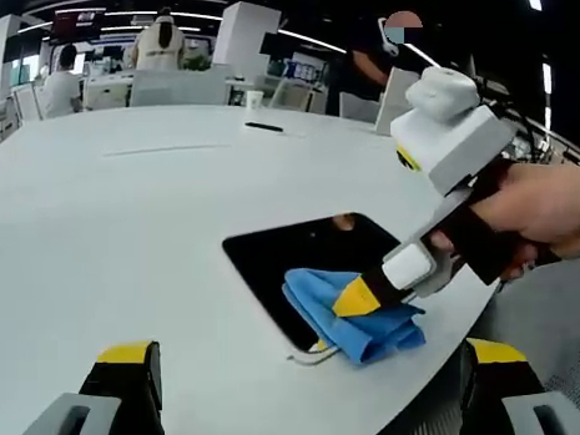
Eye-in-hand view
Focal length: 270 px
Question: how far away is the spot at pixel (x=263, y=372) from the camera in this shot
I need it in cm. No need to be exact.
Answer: 17 cm

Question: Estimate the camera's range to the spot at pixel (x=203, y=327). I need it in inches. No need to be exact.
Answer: 8 in

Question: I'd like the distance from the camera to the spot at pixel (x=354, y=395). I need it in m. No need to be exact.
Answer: 0.16 m

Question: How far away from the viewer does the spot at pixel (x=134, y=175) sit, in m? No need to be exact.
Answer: 0.40 m

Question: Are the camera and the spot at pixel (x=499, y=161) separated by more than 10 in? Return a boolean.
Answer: false

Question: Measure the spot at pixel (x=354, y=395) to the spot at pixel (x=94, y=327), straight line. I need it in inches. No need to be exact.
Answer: 9 in

